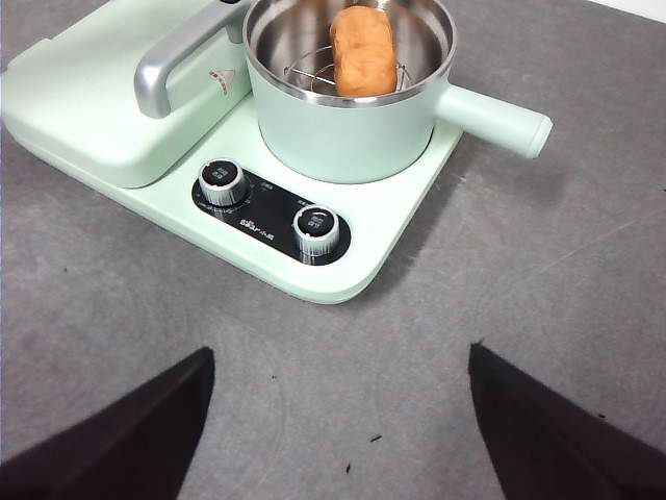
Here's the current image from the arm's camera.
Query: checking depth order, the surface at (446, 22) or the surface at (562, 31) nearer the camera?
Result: The surface at (446, 22).
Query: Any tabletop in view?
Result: Yes.
